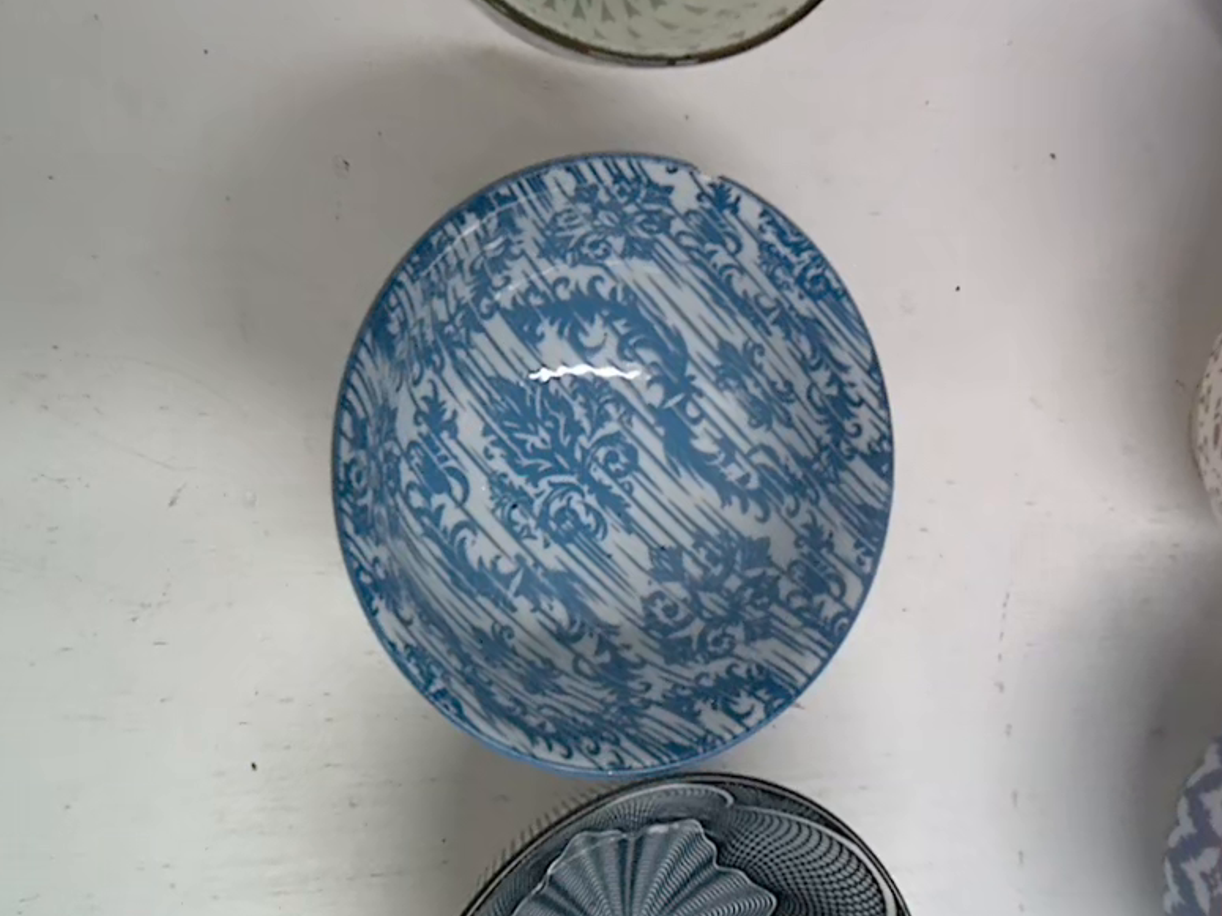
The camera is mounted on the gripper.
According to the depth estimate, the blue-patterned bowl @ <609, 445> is 26.3 cm from the camera.
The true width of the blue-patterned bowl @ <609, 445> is 11.7 cm.
